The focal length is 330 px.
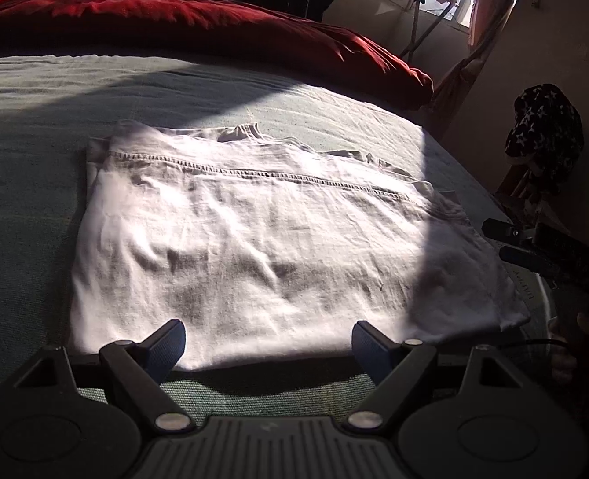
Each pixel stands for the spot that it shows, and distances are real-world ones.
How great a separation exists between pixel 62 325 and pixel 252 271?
0.128 m

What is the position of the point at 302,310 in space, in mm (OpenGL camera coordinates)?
(6, -47, -216)

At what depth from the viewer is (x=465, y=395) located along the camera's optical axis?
0.203 ft

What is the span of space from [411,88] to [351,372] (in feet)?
3.095

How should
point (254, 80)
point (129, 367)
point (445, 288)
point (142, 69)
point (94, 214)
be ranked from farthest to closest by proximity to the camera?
point (254, 80) > point (142, 69) > point (445, 288) > point (94, 214) > point (129, 367)

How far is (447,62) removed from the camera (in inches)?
71.75

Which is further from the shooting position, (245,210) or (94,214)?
(245,210)

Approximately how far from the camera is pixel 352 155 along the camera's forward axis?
41.1cm

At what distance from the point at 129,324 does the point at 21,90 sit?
16.45 inches

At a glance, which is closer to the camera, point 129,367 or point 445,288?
point 129,367

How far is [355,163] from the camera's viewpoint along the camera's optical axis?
399 mm

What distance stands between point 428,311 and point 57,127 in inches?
16.24

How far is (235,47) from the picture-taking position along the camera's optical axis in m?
0.656

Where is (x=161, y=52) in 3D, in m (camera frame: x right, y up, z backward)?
(-0.272, 0.400, -0.574)

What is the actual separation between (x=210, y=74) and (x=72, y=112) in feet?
0.971

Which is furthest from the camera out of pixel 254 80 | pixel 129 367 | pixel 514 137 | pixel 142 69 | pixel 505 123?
pixel 505 123

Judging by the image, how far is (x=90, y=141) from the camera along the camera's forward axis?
257 millimetres

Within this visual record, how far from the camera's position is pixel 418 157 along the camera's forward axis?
1.975 ft

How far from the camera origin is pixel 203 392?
159 millimetres

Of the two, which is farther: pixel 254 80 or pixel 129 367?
pixel 254 80

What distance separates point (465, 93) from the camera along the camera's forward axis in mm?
1675

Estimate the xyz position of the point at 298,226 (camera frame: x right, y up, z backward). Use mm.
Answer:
(3, 11, -269)

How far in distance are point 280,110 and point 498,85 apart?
5.383 feet
